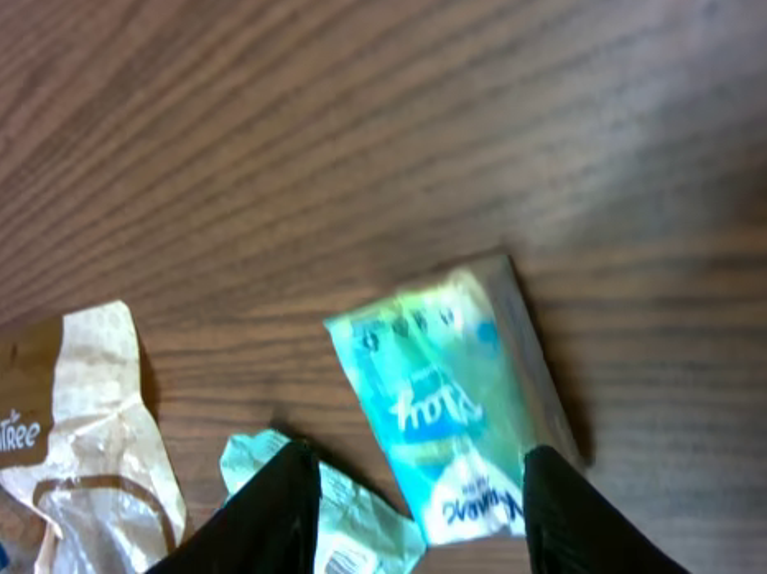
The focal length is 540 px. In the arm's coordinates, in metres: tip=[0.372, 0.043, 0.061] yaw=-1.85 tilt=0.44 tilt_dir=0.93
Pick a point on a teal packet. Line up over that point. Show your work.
Teal packet: pixel (435, 346)
Spot straight below the gripper: (507, 367)
Offset right in the picture ≈ -0.019 m
Offset up in the picture ≈ 0.004 m
Picture right, in the arm's axes = (cos(yaw), sin(yaw)) = (cos(-1.85), sin(-1.85)) = (-0.276, -0.961)
Picture up, in the arm's axes = (-sin(yaw), cos(yaw)) = (0.961, -0.276)
Move = offset right * picture right + offset up * picture up = -0.019 * (-0.276, -0.961) + 0.004 * (0.961, -0.276) = (0.009, 0.017) m
Target = tip + move = (0.372, 0.043) + (0.009, 0.017) = (0.381, 0.060) m
Length of the move = sqrt(0.009^2 + 0.017^2) = 0.019 m
Lined up before the move (within 0.02 m)? 0.019 < 0.02, so yes
